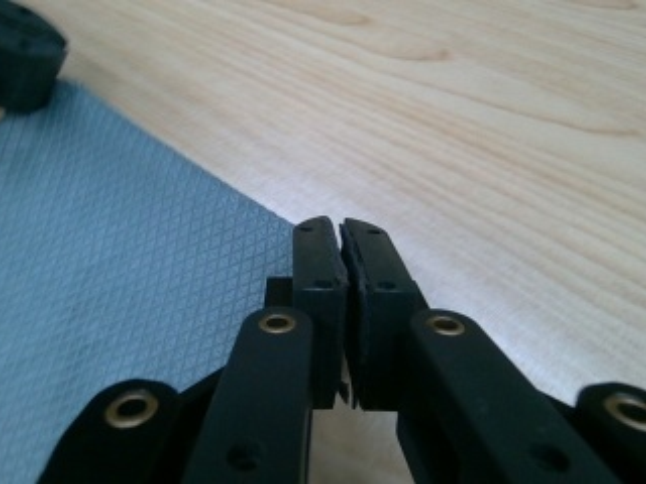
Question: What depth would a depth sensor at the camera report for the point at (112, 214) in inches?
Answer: around 4.9 in

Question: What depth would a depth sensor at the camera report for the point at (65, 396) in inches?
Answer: around 4.0 in

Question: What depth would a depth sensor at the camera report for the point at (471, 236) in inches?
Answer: around 4.9 in

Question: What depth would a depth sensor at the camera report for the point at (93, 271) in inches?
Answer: around 4.6 in

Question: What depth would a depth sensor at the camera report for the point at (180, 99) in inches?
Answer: around 5.9 in

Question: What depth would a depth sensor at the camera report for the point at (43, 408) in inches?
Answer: around 3.9 in

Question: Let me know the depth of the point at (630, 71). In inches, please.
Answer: around 6.1 in

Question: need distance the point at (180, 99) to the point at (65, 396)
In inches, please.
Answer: around 3.9 in

